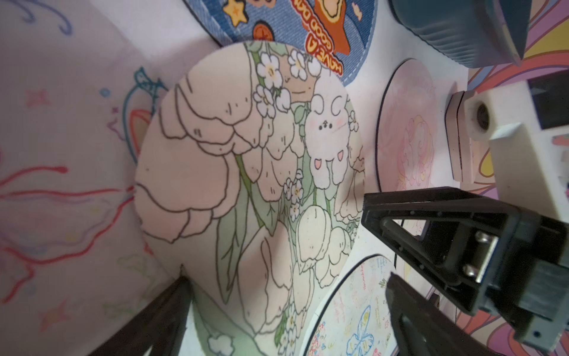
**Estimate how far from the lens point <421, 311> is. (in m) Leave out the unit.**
0.071

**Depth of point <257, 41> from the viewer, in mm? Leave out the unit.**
102

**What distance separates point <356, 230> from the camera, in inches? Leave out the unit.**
7.5

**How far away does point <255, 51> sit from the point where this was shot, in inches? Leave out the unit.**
4.0

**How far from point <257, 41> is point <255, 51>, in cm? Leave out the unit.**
0.5

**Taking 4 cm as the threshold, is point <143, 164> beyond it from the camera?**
yes

